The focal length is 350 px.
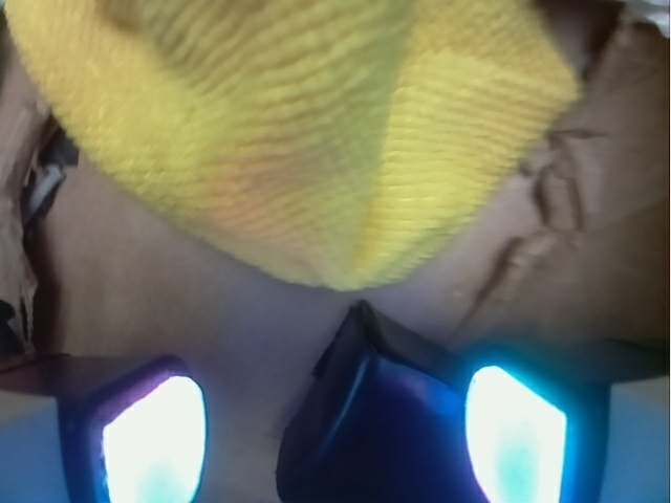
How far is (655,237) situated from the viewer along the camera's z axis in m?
0.077

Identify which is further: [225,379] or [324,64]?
[225,379]

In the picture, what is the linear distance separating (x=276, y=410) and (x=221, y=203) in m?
0.056

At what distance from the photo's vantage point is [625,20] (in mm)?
66

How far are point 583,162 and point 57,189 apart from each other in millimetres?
117

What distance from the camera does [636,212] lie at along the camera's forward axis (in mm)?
75

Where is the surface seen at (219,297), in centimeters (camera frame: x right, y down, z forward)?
(-2.2, 0.9, 7.8)

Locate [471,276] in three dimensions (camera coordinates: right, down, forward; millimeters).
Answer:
(35, 5, 78)

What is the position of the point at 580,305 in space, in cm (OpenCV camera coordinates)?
(6.3, 1.2, 8.0)

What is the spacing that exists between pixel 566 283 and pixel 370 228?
0.055 m

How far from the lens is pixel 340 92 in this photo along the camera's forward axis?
0.038m

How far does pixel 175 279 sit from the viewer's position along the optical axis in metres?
0.077

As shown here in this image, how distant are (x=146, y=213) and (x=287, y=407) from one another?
56 mm

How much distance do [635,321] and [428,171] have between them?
2.91 inches

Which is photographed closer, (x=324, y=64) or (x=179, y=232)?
(x=324, y=64)

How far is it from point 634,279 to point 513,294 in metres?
0.033

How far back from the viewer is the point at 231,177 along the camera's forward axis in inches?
1.91

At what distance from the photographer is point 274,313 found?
7.9 cm

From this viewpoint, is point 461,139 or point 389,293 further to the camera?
point 389,293

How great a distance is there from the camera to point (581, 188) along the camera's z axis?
7.4 cm

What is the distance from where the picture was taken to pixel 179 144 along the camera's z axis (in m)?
0.051
